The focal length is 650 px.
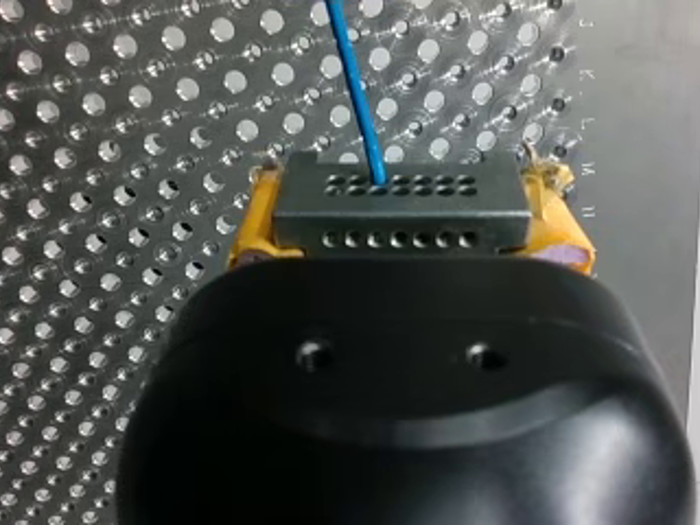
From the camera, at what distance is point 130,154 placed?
11.37 inches

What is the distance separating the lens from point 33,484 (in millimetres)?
370

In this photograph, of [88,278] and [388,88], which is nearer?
[388,88]

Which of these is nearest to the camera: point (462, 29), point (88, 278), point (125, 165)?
point (462, 29)

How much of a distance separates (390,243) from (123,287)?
0.745ft

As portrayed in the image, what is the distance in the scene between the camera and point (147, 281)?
31.5cm

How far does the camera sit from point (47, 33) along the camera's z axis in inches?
10.62

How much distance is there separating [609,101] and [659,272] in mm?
88

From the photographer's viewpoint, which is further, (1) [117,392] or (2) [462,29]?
(1) [117,392]

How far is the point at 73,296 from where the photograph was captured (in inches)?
12.57

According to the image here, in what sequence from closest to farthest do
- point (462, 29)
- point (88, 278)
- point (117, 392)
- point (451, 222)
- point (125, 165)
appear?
point (451, 222) < point (462, 29) < point (125, 165) < point (88, 278) < point (117, 392)

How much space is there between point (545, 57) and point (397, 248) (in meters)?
0.180

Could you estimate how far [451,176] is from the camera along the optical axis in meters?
0.126

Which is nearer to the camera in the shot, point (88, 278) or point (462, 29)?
point (462, 29)

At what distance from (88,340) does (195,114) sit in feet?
0.422

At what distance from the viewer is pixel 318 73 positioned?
10.72 inches

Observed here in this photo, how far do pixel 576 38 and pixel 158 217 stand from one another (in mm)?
196

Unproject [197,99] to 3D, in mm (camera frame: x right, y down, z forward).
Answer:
(-63, -68, 278)

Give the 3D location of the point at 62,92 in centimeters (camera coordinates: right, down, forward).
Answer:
(-11.9, -7.0, 28.0)

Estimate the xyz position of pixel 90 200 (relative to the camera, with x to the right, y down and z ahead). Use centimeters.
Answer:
(-11.6, -2.8, 30.1)

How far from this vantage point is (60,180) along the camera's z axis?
0.968 feet

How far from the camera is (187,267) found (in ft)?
1.023

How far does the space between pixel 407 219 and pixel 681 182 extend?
0.720 ft
